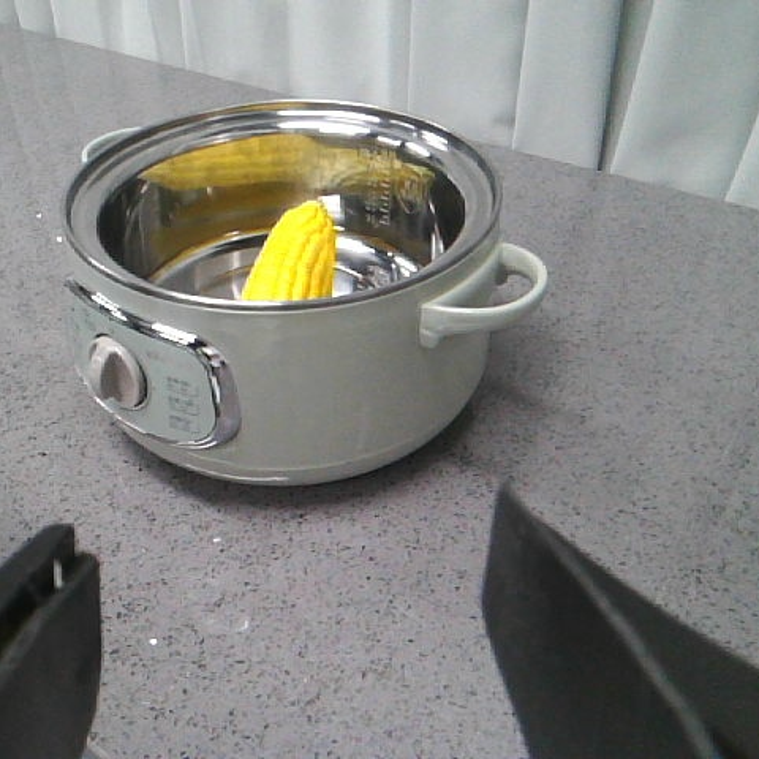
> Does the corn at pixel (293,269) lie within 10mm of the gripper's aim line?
No.
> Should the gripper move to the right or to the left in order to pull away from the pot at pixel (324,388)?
Left.
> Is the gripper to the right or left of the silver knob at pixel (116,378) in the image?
Right.
